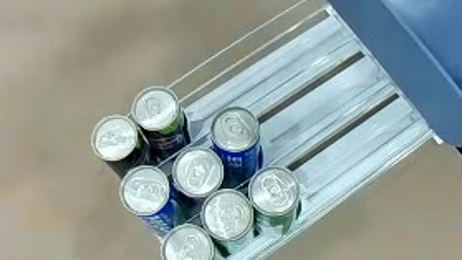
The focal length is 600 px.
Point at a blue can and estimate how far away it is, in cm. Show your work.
Pixel: (234, 130)
Endpoints: (213, 148), (259, 145)
Apparent size = √((259 − 213)² + (148 − 145)²) = 46 px
Physical size ≈ 4.8 cm
Depth = focal length × physical size ÷ apparent size = 600 × 4.8 ÷ 46 = 62.6 cm
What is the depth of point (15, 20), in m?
0.801
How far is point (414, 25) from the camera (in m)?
0.567
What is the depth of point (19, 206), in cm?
71.4
